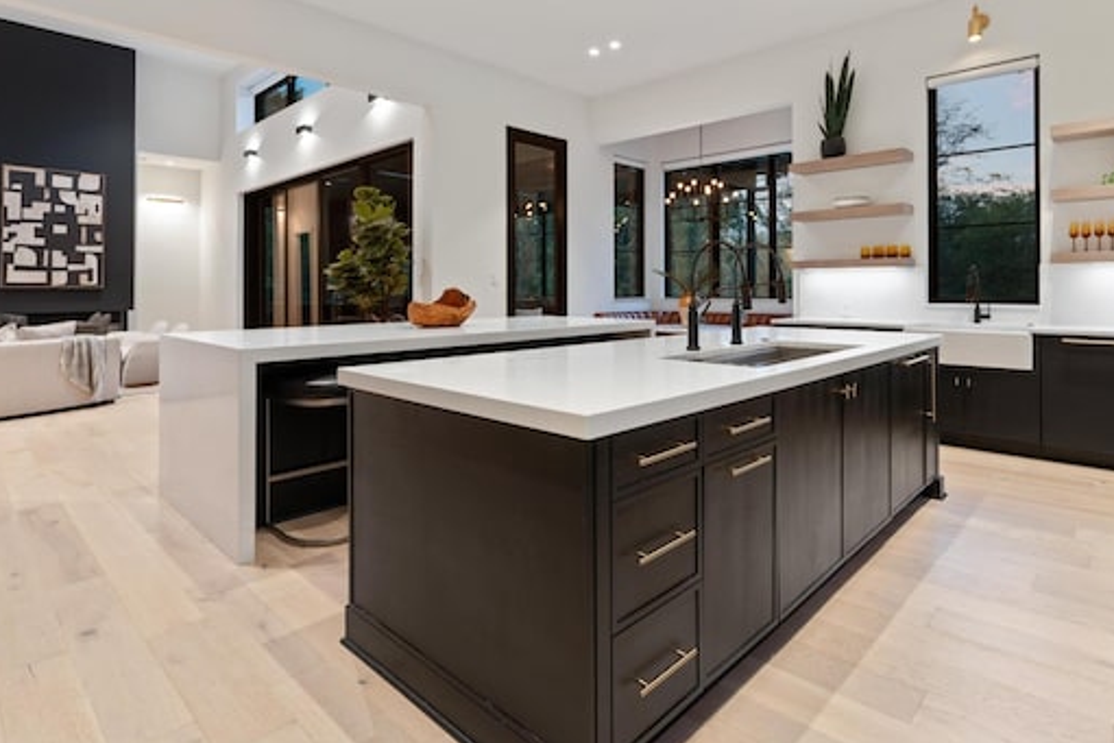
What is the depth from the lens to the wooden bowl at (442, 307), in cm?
338.0
